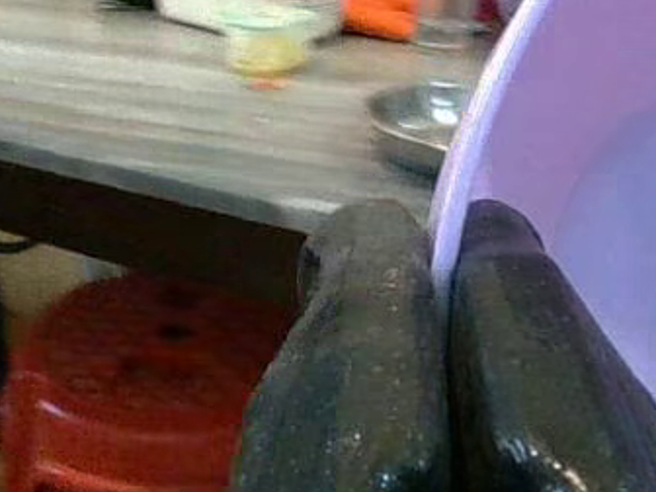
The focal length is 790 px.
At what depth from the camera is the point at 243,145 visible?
50.9 cm

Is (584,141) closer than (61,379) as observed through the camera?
Yes

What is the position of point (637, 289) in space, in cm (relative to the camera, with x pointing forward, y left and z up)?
(12.7, -5.0, -0.7)

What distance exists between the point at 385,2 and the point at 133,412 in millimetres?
527

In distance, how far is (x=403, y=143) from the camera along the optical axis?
1.503 ft

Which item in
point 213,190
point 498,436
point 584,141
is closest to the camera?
point 498,436

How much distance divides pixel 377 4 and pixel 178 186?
18.49 inches

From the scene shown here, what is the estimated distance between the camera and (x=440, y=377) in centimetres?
6.5

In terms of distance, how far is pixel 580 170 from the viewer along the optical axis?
0.383ft

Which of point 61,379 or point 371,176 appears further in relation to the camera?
point 61,379

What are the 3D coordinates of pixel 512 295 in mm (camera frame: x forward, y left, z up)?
(71, -17, -4)

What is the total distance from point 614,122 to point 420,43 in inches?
27.79

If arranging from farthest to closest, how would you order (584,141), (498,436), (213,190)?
(213,190)
(584,141)
(498,436)

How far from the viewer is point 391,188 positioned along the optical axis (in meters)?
0.455

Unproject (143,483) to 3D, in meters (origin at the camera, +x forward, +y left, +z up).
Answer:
(0.679, 0.153, -0.197)

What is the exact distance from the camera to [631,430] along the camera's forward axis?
0.199ft

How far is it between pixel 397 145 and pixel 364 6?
1.367ft

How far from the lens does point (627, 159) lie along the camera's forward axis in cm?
12.0

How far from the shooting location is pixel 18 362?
74.6 cm

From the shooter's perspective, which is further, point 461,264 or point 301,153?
point 301,153

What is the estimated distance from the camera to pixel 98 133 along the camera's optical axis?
51.5 centimetres

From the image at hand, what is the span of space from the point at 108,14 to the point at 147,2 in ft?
0.153

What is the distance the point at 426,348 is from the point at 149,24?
83.2cm
